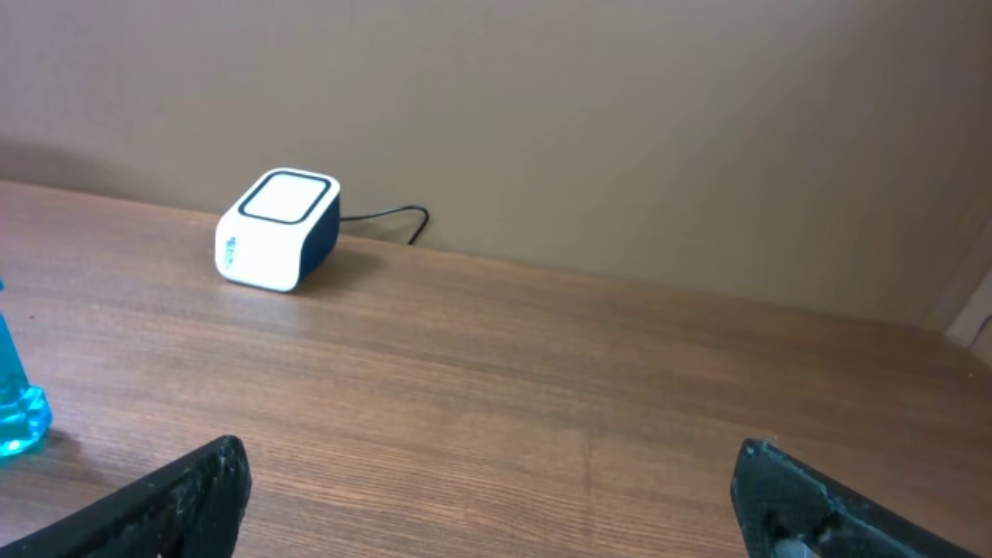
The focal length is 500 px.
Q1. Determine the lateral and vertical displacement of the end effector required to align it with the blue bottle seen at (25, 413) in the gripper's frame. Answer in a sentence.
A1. To line the gripper up with the blue bottle seen at (25, 413) in its own frame, it should move 27 centimetres to the left and 12 centimetres down.

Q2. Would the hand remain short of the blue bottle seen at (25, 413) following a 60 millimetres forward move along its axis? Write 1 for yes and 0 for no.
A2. 1

